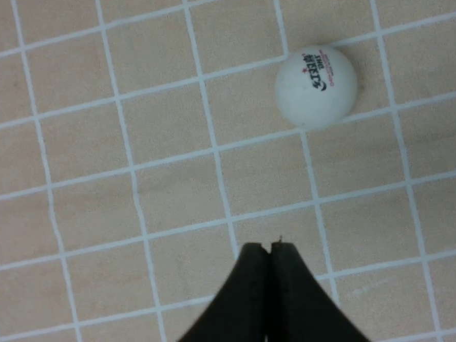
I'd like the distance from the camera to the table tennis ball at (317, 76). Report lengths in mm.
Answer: 204 millimeters
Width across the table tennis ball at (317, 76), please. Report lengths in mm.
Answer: 37 millimeters
